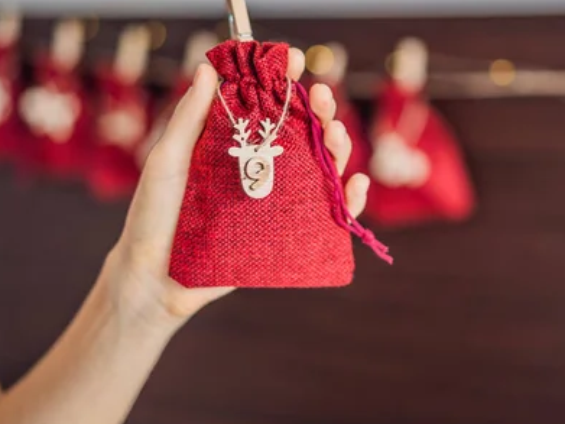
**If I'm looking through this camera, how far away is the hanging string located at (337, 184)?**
It's 67.5 cm away.

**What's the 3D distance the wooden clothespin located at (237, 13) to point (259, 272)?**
roughly 13.6 cm

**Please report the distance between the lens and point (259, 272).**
The depth is 66.4 cm.

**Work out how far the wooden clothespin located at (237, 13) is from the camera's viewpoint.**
67.6 cm, roughly.

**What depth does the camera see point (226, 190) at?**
About 67.0 cm from the camera.

